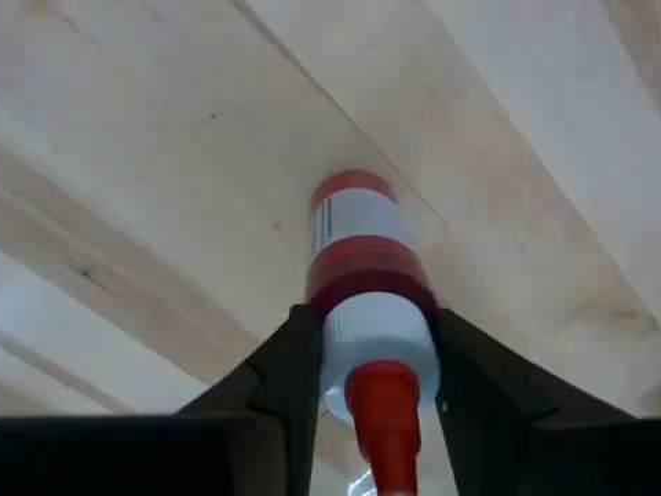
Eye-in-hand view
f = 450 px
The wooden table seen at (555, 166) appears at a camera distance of 7.0 inches.
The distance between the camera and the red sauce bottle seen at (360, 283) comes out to 4.0 inches.
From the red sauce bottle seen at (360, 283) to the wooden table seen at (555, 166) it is 4.7 inches.
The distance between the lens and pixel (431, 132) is 6.6 inches.
